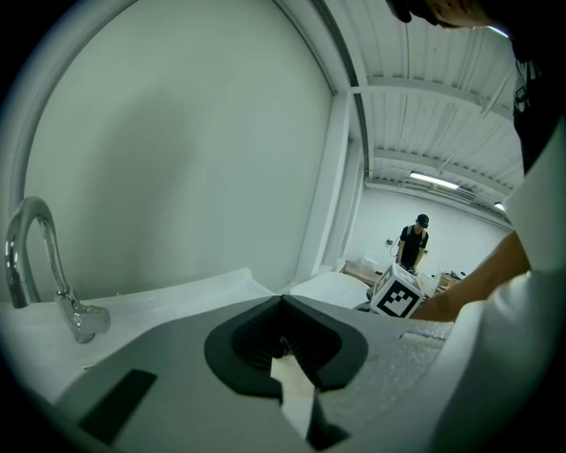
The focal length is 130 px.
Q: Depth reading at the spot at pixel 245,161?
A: 53.6 cm
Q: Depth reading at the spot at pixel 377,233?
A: 351.9 cm
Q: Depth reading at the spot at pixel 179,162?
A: 33.1 cm
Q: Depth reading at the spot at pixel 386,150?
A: 217.8 cm
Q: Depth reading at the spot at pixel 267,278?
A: 90.9 cm
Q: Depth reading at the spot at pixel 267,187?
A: 69.2 cm
